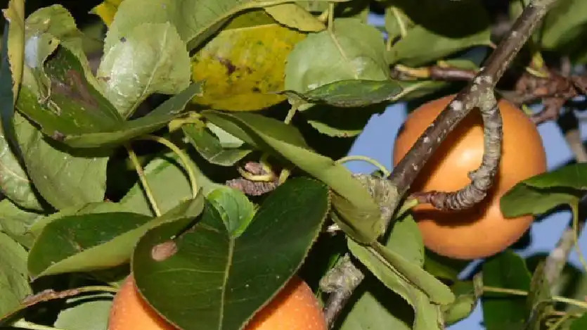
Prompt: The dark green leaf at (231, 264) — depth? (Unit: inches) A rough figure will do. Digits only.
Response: 19

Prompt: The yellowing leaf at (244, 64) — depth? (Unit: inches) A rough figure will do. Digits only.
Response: 24

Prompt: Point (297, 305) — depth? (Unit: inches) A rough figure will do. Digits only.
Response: 21

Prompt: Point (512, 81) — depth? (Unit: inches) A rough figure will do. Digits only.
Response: 29

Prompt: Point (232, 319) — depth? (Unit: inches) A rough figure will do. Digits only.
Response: 18

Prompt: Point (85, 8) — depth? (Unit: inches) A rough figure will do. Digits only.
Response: 30

